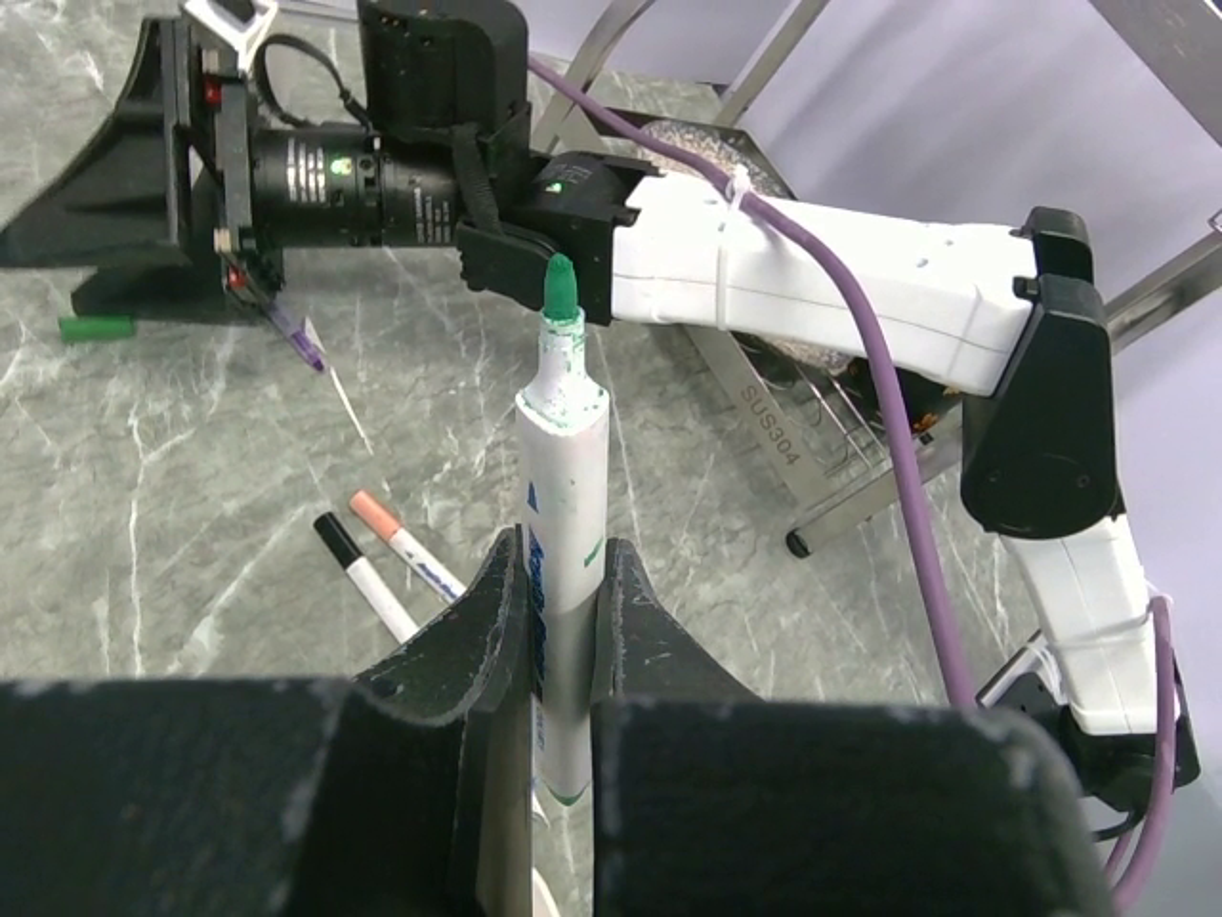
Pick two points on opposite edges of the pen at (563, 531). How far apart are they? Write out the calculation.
True size ≈ 1.2 cm
Opposite edges: (522, 531), (606, 531)
Apparent size = 606 - 522 = 84 px
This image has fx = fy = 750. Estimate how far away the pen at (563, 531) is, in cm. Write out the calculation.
Depth = focal length * true size / apparent size = 750 * 1.2 / 84 = 10.7 cm
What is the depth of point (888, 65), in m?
0.791
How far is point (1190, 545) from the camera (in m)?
0.702
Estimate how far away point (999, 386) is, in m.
0.312
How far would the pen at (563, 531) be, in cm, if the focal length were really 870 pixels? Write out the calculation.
Depth = focal length * true size / apparent size = 870 * 1.2 / 84 = 12.4 cm
